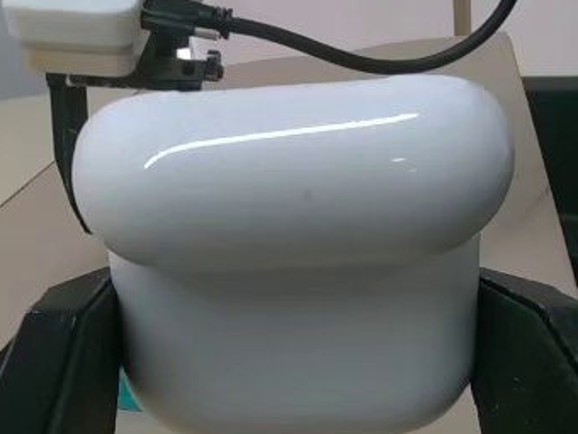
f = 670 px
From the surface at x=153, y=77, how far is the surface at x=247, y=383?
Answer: Roughly 7.9 in.
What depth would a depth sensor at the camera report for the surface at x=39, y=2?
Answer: Roughly 8.4 in.
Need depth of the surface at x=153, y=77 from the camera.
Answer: Roughly 10.5 in.
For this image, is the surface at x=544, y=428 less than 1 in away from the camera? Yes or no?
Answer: No.
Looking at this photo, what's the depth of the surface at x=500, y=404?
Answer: Roughly 3.3 in.
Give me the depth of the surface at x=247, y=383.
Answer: Roughly 3.5 in.
